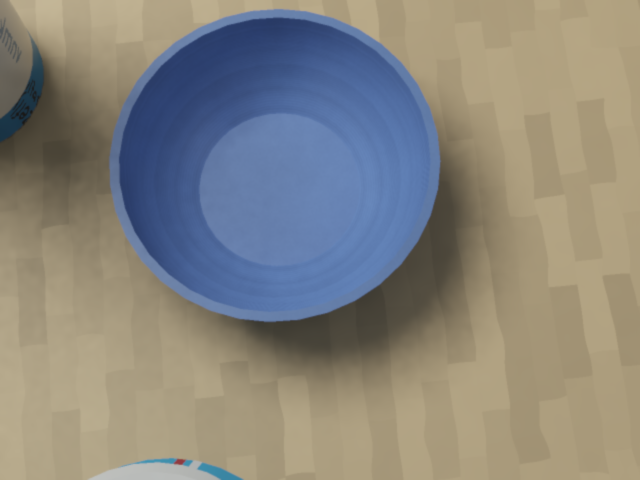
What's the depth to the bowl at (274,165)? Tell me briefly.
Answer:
Depth: 38.7 cm.
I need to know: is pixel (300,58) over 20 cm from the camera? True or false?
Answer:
true
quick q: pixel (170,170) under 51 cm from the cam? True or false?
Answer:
true
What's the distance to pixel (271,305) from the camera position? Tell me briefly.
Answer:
About 35.6 cm.
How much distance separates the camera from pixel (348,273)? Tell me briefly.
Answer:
About 36.5 cm from the camera.
